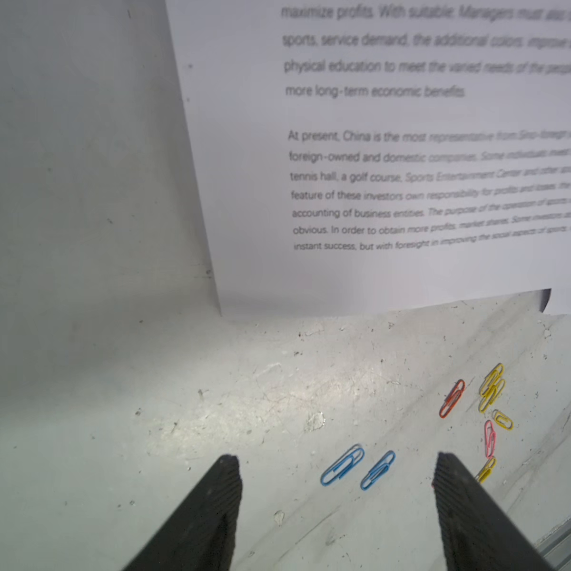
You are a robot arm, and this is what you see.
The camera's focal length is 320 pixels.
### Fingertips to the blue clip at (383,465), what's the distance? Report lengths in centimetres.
The separation between the fingertips and the blue clip at (383,465) measures 11.8 cm.

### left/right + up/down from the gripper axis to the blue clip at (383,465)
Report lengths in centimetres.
Aligning the claw with the blue clip at (383,465) in gripper coordinates takes 3.4 cm to the right and 9.2 cm down.

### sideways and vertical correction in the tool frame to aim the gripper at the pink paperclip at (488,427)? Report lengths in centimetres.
In the end effector's frame, pointing the fingers straight at the pink paperclip at (488,427) calls for a shift of 11.9 cm to the right and 10.7 cm down.

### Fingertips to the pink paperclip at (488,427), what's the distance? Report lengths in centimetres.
The separation between the fingertips and the pink paperclip at (488,427) measures 19.3 cm.

